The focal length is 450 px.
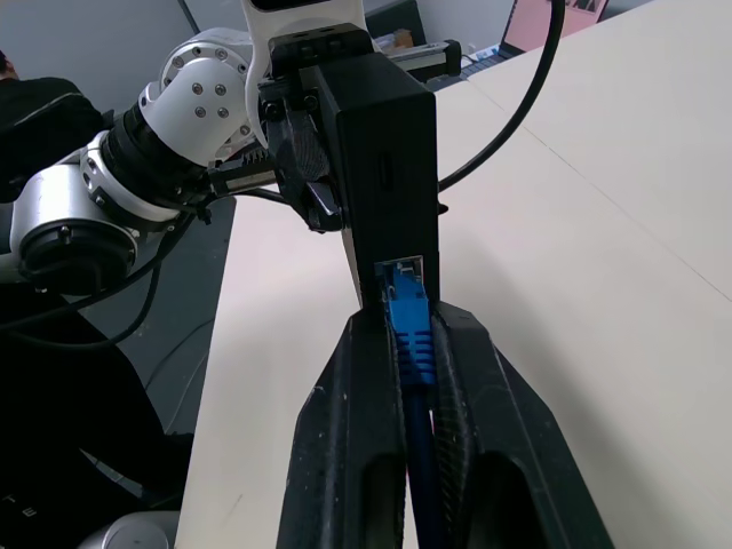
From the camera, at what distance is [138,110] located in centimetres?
23.5

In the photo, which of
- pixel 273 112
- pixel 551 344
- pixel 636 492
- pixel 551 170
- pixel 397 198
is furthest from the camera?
pixel 551 170

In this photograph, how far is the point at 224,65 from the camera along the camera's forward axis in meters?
0.22

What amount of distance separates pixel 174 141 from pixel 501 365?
215mm

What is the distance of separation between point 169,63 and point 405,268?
0.645ft

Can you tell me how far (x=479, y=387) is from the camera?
6.5cm

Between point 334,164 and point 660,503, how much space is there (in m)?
0.24

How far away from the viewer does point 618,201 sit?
379 mm

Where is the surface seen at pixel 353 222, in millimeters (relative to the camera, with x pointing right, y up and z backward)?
(-1, 11, -92)

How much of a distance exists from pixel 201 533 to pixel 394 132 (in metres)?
0.29

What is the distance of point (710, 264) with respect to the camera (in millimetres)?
303

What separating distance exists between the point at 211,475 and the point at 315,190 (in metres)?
0.28

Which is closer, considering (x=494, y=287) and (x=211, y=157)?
(x=211, y=157)

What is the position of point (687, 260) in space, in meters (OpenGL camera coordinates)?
(0.229, 0.010, -0.312)

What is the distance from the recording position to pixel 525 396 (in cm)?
6.6

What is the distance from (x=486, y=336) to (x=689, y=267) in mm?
310

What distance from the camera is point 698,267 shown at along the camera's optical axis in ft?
1.00

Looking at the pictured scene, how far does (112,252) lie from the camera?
25.5 cm

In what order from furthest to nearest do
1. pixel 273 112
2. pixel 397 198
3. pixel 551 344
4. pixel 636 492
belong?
pixel 551 344 > pixel 636 492 > pixel 273 112 > pixel 397 198

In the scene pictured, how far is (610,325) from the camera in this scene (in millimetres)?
298

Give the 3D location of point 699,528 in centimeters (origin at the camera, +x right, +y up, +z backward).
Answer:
(15.6, -11.7, -20.5)

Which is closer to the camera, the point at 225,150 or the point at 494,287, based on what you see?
the point at 225,150

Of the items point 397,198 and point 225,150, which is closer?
point 397,198
